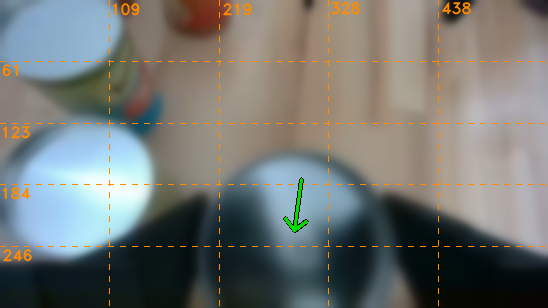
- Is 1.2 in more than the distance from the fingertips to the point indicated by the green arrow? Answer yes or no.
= Yes.
